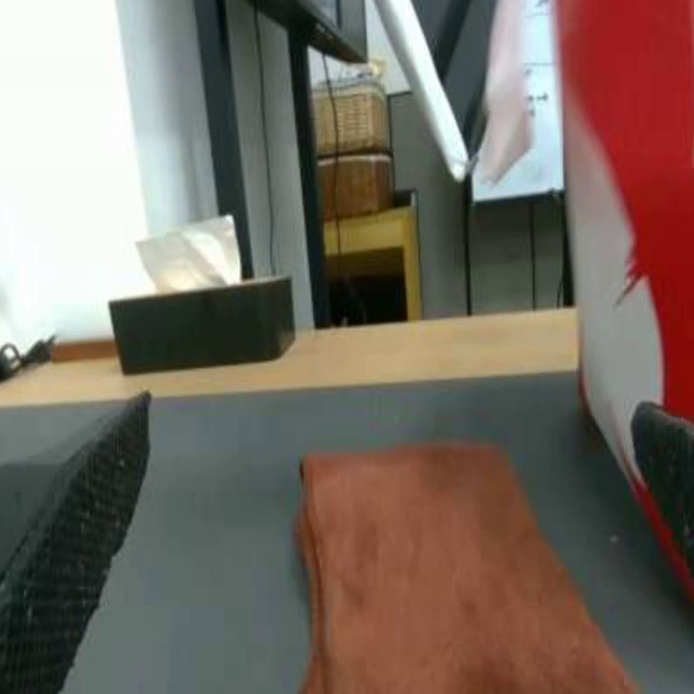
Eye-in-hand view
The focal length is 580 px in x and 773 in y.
- How long is it, the black tissue box at (217, 325) in cm? No need to be exact.
- 24 centimeters end to end.
- distance camera the rust-brown towel at (458, 652)
In cm, please. No need to be exact.
- Its depth is about 20 centimeters.
- Please report the distance between the lens and the black tissue box at (217, 325). In cm, please. No need to be exact.
- The depth is 76 centimeters.
